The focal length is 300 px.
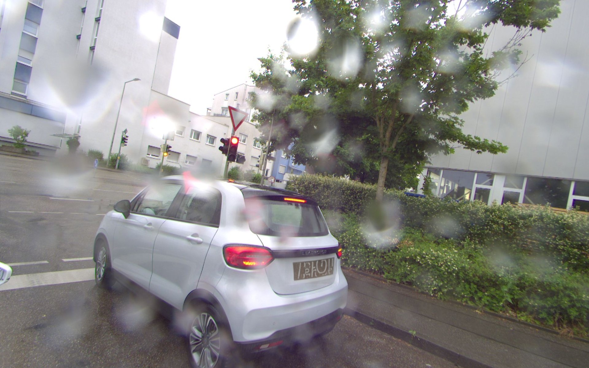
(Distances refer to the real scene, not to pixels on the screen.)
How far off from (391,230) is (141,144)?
1316 inches

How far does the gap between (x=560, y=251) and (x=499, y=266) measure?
1240mm

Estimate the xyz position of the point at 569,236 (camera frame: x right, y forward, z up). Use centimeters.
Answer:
(497, 550, -78)

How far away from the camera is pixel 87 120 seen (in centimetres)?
2916

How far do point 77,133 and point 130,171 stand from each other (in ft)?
20.2

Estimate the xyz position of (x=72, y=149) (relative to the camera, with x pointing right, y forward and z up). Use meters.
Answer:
(-20.56, 27.86, 3.80)

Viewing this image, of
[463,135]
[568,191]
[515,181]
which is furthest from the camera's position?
[515,181]

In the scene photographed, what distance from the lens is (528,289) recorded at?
4816 mm

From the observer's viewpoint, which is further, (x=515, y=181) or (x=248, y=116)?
(x=515, y=181)

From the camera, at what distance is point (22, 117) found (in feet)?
96.2

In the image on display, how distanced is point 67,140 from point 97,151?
197 inches

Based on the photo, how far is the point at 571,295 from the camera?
173 inches

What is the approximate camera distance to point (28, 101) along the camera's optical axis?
29.5 meters

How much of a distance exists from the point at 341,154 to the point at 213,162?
104ft

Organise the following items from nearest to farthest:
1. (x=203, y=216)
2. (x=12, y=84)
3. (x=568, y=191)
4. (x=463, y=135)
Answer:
(x=203, y=216) < (x=463, y=135) < (x=568, y=191) < (x=12, y=84)

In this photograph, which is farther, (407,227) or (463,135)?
(407,227)

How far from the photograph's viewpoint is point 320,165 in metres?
17.7

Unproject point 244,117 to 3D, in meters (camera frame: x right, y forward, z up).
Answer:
(-1.75, 10.33, 2.45)

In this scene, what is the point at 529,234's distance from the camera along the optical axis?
6.01 meters

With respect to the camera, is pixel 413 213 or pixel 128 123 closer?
pixel 413 213

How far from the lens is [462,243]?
277 inches

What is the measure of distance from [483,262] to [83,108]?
117ft

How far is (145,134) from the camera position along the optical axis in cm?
3445
